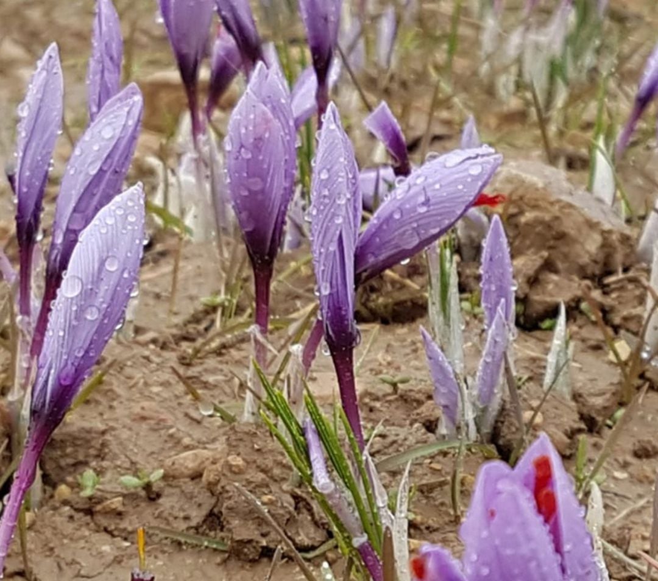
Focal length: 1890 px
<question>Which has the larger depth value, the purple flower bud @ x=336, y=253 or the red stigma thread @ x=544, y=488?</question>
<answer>purple flower bud</answer>
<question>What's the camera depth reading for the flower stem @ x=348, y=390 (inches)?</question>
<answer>12.9</answer>
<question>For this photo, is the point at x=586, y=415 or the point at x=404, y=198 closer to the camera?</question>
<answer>point at x=404, y=198</answer>
